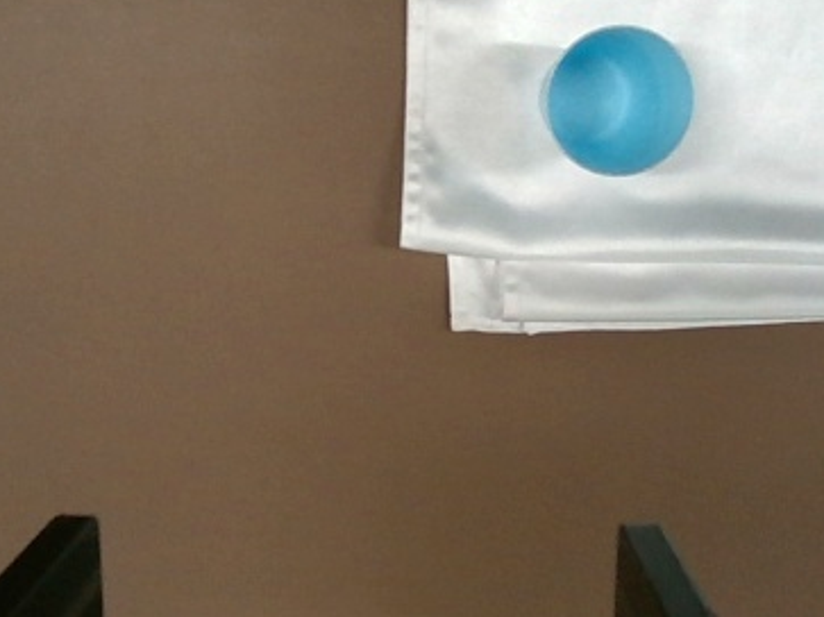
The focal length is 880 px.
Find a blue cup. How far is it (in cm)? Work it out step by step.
Location: (618, 91)
Edge pixels: (543, 99), (691, 99)
Size in the image = 691 - 543 = 148 px
Actual size ≈ 7.3 cm
Depth = focal length * actual size / size in the image = 880 * 7.3 / 148 = 43.4 cm
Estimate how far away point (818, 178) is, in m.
0.530
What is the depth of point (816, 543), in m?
0.572
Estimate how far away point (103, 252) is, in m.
0.535
